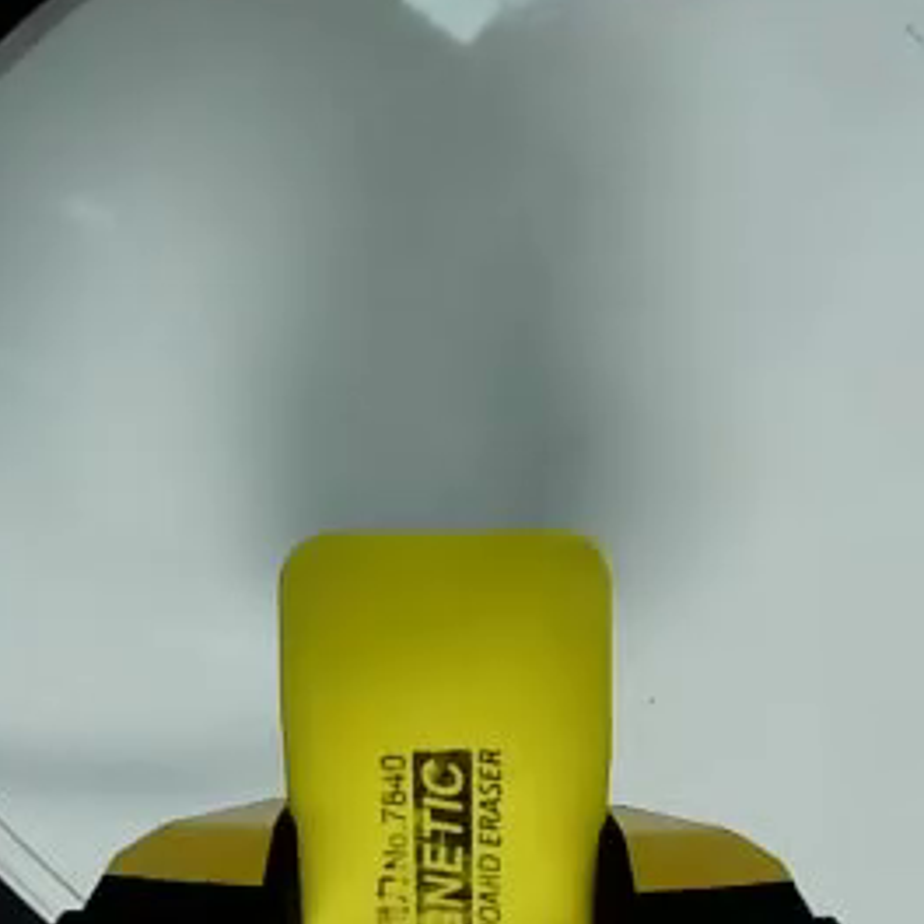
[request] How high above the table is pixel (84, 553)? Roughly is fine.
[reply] 0 inches
